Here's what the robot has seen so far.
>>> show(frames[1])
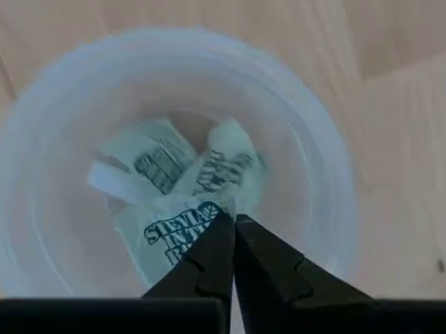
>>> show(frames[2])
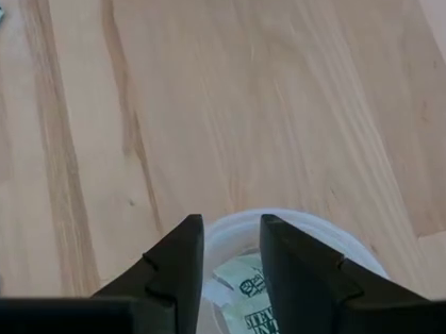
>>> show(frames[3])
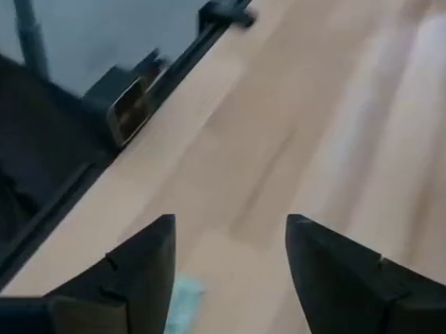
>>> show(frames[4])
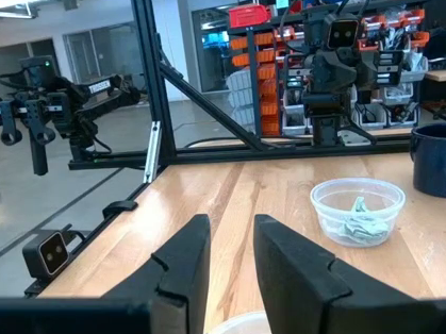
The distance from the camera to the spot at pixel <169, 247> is 8 cm.
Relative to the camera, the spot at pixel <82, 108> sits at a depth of 77 cm.
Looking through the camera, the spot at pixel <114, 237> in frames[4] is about 50 cm away.
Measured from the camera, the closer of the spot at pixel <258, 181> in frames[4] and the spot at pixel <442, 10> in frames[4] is the spot at pixel <258, 181> in frames[4].
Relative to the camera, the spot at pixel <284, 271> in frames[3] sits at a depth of 24 cm.
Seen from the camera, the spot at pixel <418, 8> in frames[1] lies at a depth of 14 cm.
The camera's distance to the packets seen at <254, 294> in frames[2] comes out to 19 cm.
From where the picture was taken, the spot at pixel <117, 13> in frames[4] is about 516 cm away.
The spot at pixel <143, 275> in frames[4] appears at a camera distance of 7 cm.
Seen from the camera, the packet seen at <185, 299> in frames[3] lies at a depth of 21 cm.
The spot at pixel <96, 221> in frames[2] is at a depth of 22 cm.
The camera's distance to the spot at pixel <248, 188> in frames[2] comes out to 21 cm.
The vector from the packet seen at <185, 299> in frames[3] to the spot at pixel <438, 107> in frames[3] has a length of 29 cm.
